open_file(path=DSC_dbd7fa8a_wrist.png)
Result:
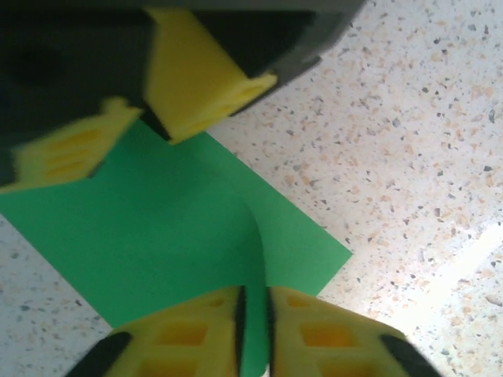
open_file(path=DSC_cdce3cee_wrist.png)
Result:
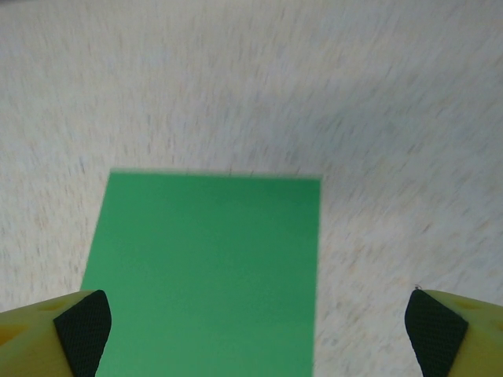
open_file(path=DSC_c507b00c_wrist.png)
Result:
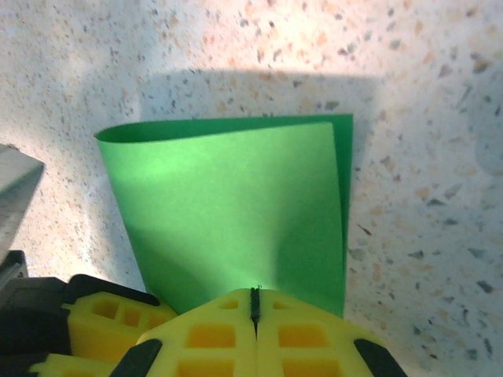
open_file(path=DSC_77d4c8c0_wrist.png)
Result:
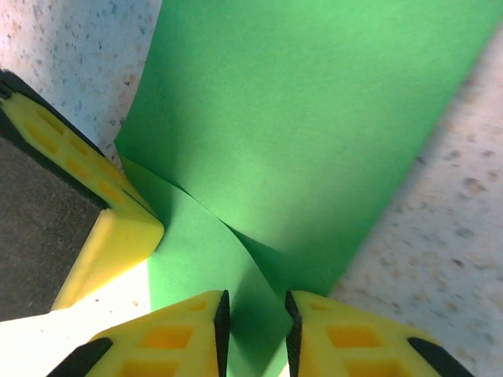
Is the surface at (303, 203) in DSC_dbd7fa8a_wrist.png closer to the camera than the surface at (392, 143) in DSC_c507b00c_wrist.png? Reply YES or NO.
NO
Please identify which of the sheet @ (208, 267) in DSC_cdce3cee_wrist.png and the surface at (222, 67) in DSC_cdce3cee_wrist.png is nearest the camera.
sheet @ (208, 267) in DSC_cdce3cee_wrist.png
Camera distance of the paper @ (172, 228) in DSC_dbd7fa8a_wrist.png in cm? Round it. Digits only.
14
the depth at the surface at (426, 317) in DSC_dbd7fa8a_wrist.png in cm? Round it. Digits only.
12
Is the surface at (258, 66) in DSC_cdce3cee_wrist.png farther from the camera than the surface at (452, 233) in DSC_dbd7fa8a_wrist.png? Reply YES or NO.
YES
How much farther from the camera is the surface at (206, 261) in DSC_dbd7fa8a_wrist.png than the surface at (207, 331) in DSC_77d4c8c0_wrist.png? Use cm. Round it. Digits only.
7
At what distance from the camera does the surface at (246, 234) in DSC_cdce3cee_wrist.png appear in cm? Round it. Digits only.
25
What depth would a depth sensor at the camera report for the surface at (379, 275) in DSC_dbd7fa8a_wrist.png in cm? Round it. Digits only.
13
